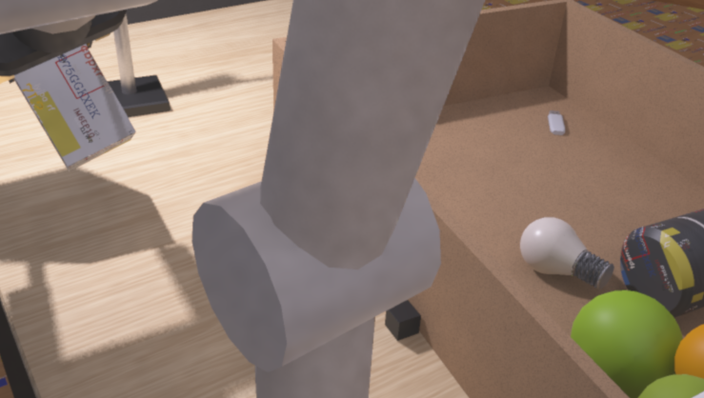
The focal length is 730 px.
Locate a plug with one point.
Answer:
[556, 123]

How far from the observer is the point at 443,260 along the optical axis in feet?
1.749

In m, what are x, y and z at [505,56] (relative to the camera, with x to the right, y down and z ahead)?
(0.194, -0.180, 0.922)

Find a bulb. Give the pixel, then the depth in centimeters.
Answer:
(562, 252), 62.7 centimeters

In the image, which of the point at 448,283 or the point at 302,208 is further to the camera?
the point at 448,283

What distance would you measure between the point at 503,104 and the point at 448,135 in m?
0.118

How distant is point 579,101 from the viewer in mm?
935

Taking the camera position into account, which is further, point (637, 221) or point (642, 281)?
point (637, 221)

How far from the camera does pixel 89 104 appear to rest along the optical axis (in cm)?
64.1

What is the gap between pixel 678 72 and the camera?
785 millimetres

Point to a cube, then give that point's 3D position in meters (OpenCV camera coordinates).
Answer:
(403, 320), at (0.041, 0.096, 0.577)

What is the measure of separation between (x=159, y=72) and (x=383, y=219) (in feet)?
2.416

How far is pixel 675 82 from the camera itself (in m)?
0.791

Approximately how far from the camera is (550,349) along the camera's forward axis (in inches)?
17.12

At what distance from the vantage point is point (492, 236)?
0.702 meters

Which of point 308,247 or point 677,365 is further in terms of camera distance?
point 677,365

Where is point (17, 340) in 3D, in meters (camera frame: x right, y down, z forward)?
(-0.263, 0.111, 0.571)

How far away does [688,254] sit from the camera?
1.884ft

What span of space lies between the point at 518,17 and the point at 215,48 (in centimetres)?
42.9

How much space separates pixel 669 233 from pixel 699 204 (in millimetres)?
209
